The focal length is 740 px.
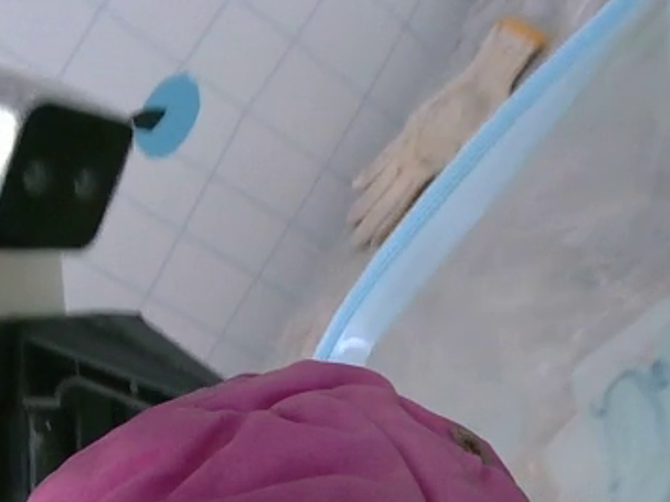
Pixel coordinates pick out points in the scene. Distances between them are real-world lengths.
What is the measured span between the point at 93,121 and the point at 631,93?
17.13 inches

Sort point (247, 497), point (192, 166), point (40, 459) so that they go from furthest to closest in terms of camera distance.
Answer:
point (192, 166), point (40, 459), point (247, 497)

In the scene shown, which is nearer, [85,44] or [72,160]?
[72,160]

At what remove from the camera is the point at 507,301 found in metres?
0.512

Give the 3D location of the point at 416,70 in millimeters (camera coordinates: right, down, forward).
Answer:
(87, -194, 818)

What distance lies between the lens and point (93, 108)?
0.192 metres

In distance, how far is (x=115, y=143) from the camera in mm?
203

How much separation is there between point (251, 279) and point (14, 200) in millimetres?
584

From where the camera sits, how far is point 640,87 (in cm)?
52.2

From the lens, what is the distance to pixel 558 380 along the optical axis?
1.462 feet

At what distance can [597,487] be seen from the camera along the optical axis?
390mm

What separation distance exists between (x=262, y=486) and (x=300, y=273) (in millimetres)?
710

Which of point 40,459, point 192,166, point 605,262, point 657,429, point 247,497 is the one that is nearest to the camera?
point 247,497

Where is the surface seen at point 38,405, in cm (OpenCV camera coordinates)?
(-7.4, 3.8, 17.6)

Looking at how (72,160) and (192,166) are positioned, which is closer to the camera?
(72,160)

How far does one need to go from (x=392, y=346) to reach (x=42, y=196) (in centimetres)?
42.5

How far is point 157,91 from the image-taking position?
2.247 feet

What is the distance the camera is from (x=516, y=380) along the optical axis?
1.540ft

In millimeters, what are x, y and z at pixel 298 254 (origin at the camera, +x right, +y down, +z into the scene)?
(-40, 5, 783)

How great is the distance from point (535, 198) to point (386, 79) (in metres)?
0.307

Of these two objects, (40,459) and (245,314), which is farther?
(245,314)

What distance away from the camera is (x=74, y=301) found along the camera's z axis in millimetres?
678

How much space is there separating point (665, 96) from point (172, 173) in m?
0.425
